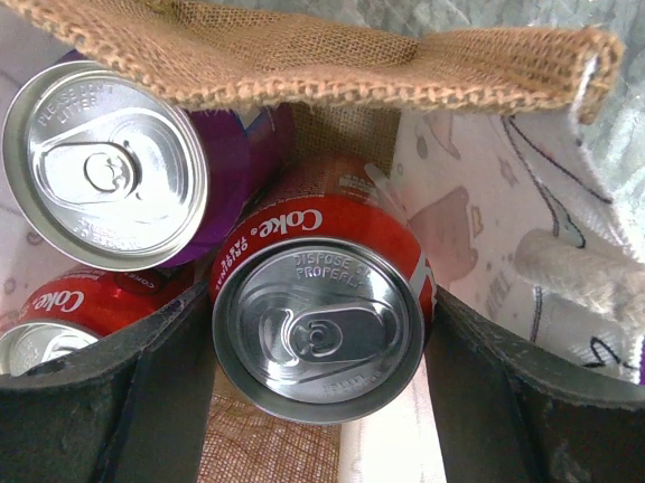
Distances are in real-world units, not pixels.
The spot at column 326, row 333 to the spot at column 3, row 365, how far? A rough figure will do.
=> Approx. 99 mm
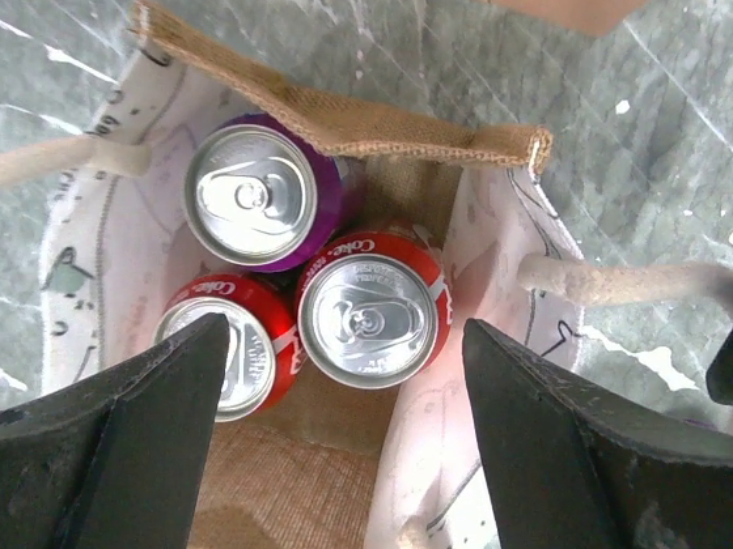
The spot at column 327, row 89 to the spot at column 214, row 387, how far? A rough figure will do.
=> Approx. 210 mm
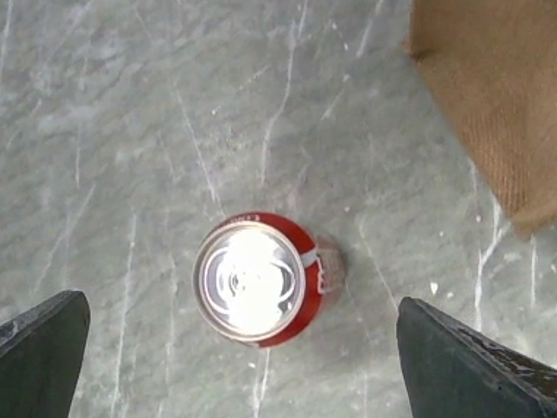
The spot at column 186, row 189 to the spot at column 176, row 282, how far? A rough figure will do.
=> Approx. 65 mm
